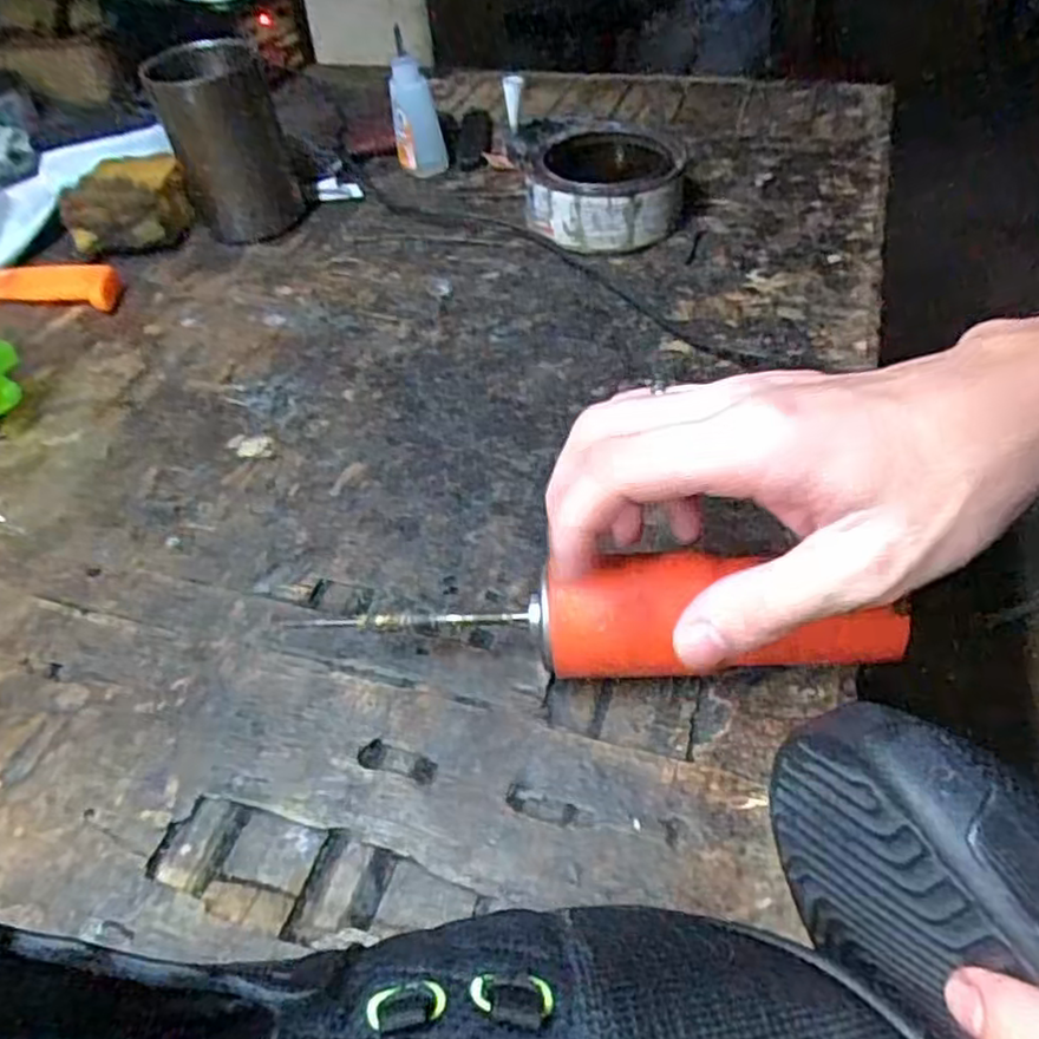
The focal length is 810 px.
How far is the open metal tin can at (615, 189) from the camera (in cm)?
54.7
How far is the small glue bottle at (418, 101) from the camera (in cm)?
60.4
